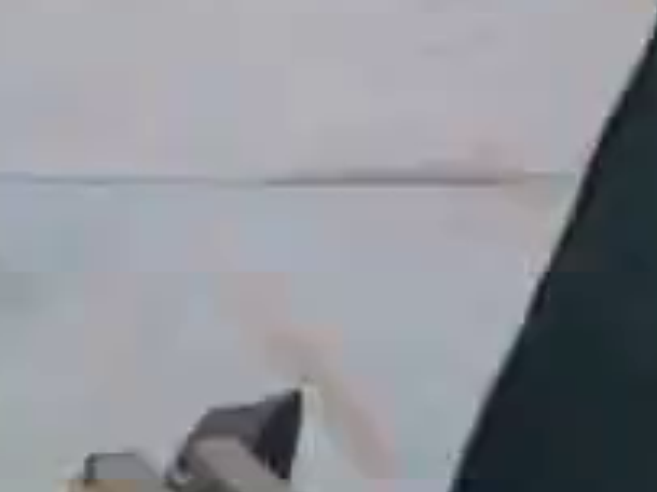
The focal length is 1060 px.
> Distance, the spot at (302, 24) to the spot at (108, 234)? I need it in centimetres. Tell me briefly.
The straight-line distance between the spot at (302, 24) and the spot at (108, 234) is 11.1 centimetres.
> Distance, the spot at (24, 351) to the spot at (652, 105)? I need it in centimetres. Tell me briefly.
The straight-line distance between the spot at (24, 351) and the spot at (652, 105) is 19.3 centimetres.
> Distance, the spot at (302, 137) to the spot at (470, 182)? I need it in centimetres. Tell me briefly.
The straight-line distance between the spot at (302, 137) and the spot at (470, 182) is 5.7 centimetres.
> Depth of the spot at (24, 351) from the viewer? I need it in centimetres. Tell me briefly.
In this image, the depth of the spot at (24, 351) is roughly 28.5 centimetres.
